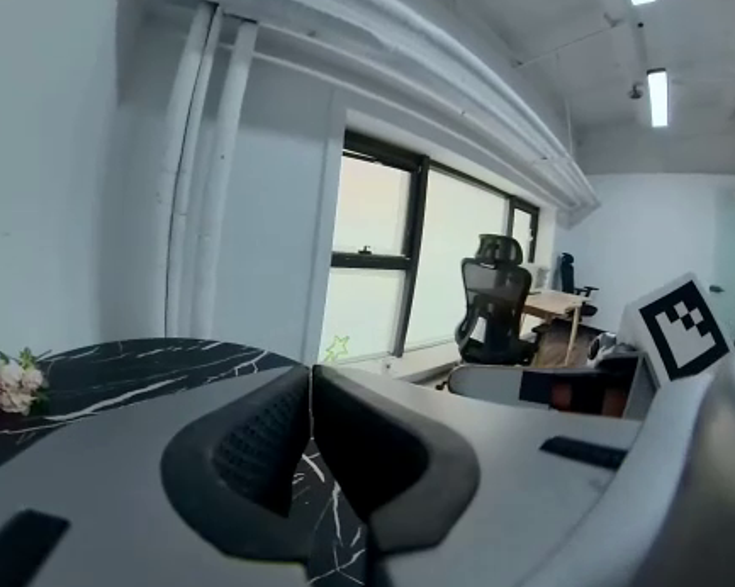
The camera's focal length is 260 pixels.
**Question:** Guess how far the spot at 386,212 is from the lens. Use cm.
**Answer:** 203.6 centimetres.

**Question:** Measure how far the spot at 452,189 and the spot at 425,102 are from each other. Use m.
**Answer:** 1.024 metres.

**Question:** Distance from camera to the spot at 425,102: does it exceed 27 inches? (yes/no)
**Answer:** Yes.

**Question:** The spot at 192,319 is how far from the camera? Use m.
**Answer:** 0.904 metres.

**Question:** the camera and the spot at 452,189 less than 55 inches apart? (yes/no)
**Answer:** No.

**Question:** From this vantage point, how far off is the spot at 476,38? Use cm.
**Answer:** 163.9 centimetres.

